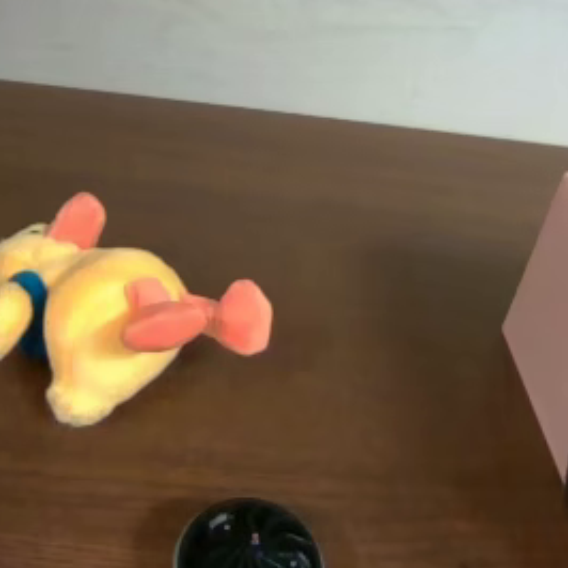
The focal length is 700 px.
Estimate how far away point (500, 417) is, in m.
0.337
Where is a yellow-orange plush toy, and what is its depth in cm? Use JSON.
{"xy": [99, 312], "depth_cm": 29.4}
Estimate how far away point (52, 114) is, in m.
0.570
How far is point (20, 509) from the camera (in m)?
0.267
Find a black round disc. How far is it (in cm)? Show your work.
Position in the image: (246, 547)
Endpoints: (178, 545), (317, 545)
Span in the image = 317 - 178 = 139 px
True span: about 4.9 cm
Depth = focal length * true span / span in the image = 700 * 4.9 / 139 = 24.7 cm
